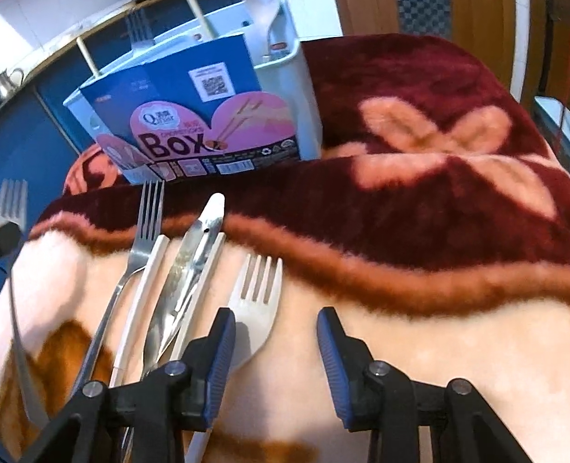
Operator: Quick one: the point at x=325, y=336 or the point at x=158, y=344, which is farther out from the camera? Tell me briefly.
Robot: I'd go with the point at x=158, y=344.
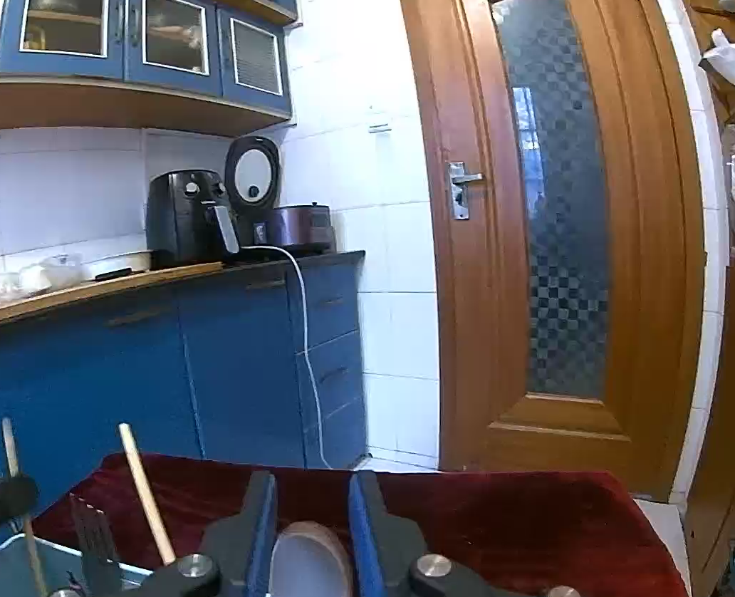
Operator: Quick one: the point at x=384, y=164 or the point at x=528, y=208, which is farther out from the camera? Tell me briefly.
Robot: I'd go with the point at x=384, y=164.
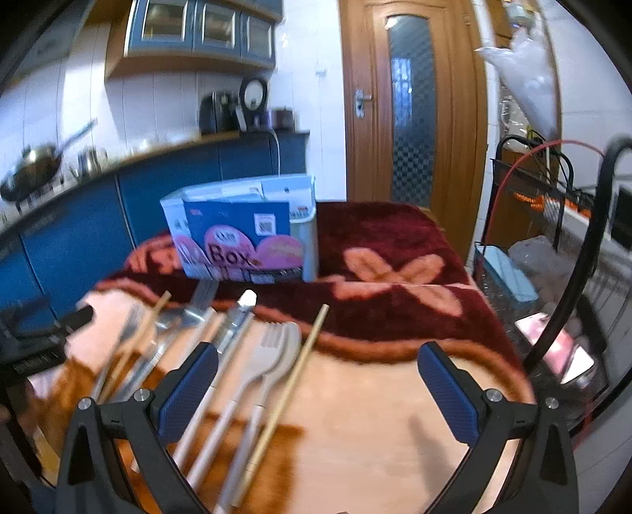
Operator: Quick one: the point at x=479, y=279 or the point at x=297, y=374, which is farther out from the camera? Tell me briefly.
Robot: I'd go with the point at x=479, y=279.
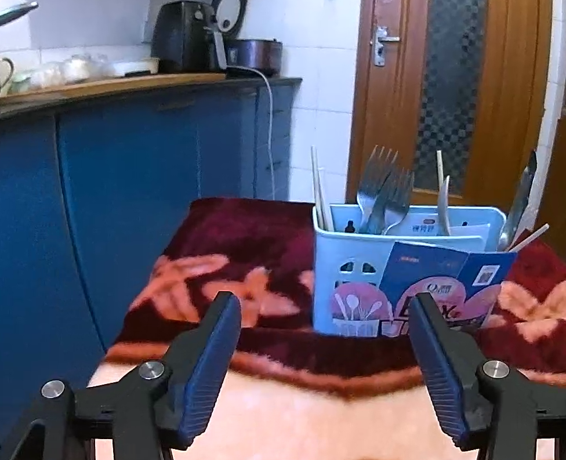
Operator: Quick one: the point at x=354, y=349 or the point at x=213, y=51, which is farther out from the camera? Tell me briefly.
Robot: I'd go with the point at x=213, y=51.
